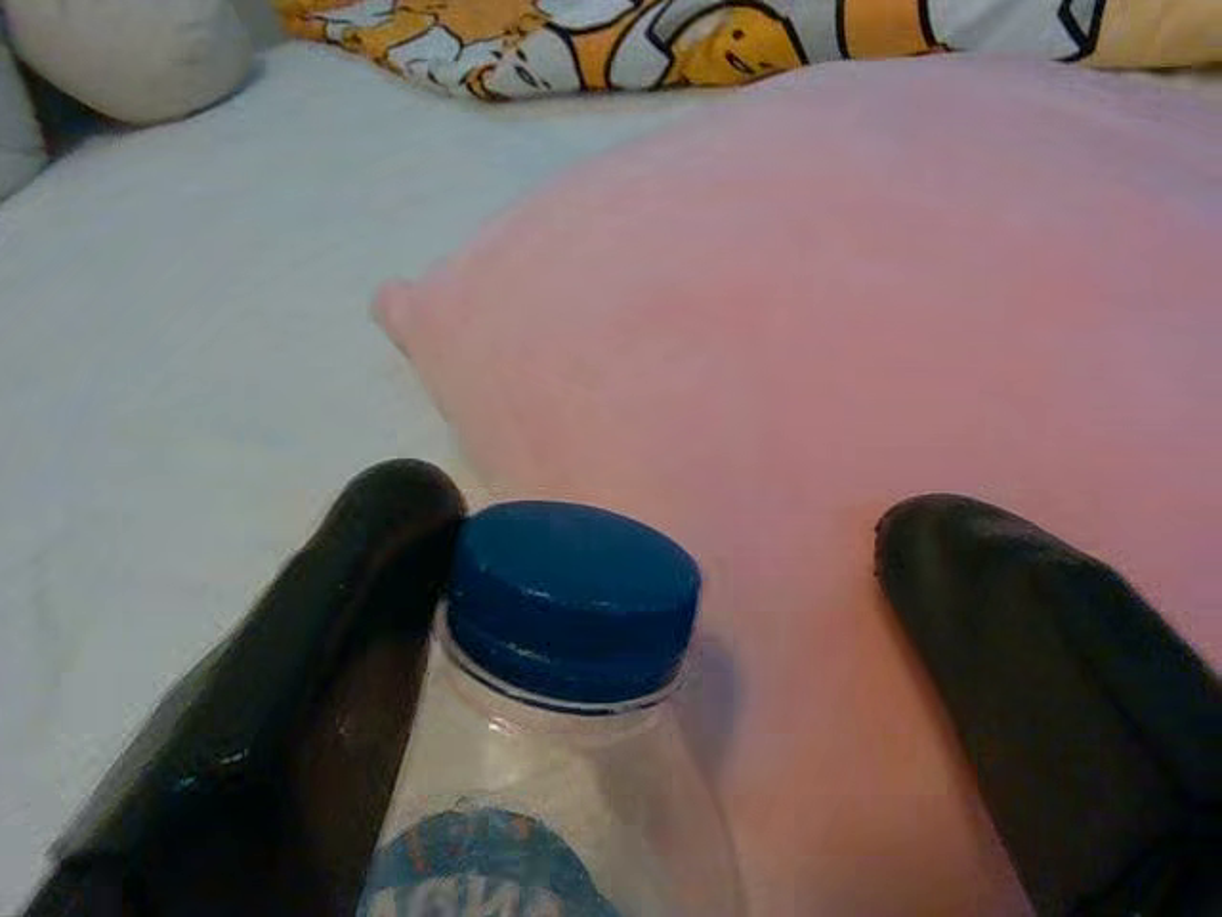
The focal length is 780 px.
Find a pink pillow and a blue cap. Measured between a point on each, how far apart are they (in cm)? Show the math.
Pink pillow: pixel (875, 285), depth ~ 14.3 cm
Blue cap: pixel (575, 600), depth ~ 8.4 cm
Gap across the image ~ 7.0 cm
Depth gap = 14.3 - 8.4 = 5.9 cm
Straight-line distance = sqrt(gap across the image**2 + depth gap**2) = sqrt(7.0**2 + 5.9**2) = 9.2 cm
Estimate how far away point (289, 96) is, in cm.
79.1
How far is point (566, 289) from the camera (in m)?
0.195
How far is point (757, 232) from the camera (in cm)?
16.9
